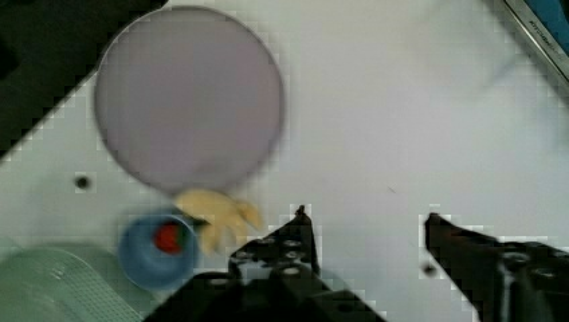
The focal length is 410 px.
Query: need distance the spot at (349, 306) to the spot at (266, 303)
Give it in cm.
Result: Roughly 2.7 cm in a straight line.
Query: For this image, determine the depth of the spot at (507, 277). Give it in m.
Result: 0.118 m or so.
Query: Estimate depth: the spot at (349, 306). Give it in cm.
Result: Looks like 8.5 cm.
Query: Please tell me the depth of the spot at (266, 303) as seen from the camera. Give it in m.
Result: Roughly 0.104 m from the viewpoint.
